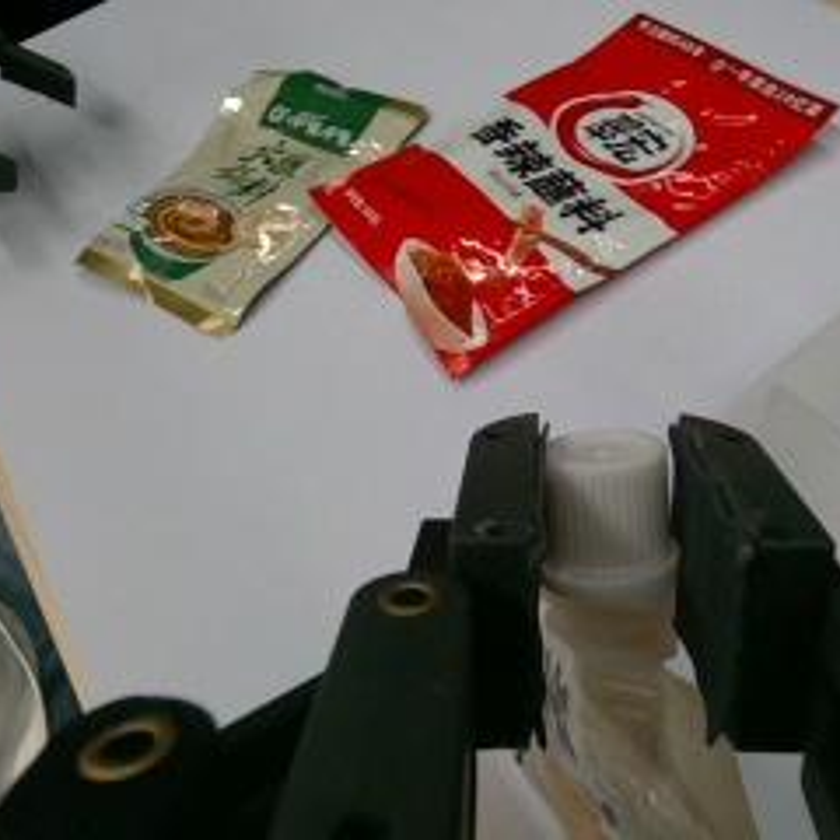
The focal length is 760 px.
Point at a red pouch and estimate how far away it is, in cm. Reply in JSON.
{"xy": [491, 218], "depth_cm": 36.5}
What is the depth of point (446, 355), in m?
0.335
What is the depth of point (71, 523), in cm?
33.2
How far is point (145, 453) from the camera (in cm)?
34.6
